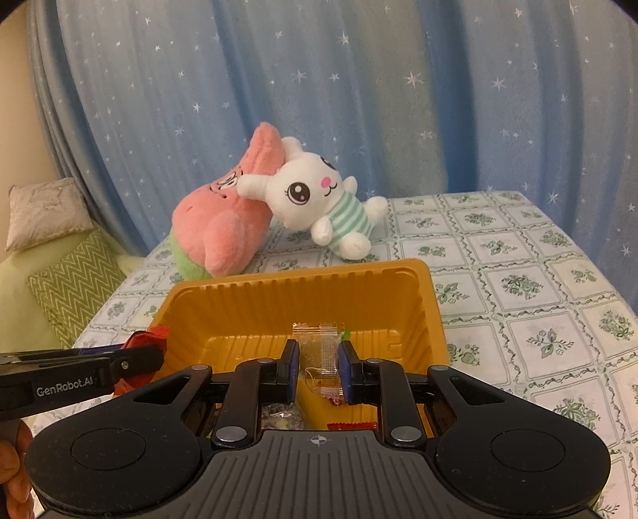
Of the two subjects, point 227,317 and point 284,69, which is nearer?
point 227,317

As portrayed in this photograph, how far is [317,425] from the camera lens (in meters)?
0.22

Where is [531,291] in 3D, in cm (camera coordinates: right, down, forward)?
(24.8, 1.7, 28.2)

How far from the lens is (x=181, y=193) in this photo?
34.44 inches

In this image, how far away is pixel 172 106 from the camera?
669mm

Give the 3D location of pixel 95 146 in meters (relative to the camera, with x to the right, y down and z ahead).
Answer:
(-0.944, -0.552, 0.917)

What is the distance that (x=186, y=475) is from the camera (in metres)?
0.04

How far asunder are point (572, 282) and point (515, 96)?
0.39 m

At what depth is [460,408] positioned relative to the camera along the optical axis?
6.3cm

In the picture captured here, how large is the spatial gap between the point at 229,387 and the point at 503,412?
0.07 metres

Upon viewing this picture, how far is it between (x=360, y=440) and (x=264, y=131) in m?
0.40

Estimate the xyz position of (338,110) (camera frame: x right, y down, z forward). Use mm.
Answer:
(44, -360, 579)

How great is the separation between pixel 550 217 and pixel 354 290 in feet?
2.02

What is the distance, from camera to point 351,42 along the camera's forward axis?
0.47m

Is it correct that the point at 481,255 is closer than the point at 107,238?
Yes

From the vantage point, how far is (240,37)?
547mm

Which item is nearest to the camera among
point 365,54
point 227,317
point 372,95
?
point 227,317

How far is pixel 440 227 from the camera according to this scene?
0.43m

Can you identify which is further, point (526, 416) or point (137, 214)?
point (137, 214)

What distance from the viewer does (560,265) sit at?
0.30 meters

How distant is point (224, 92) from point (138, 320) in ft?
1.95

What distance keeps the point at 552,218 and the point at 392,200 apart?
42.6cm

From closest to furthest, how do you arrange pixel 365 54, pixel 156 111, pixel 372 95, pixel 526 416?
pixel 526 416
pixel 365 54
pixel 372 95
pixel 156 111
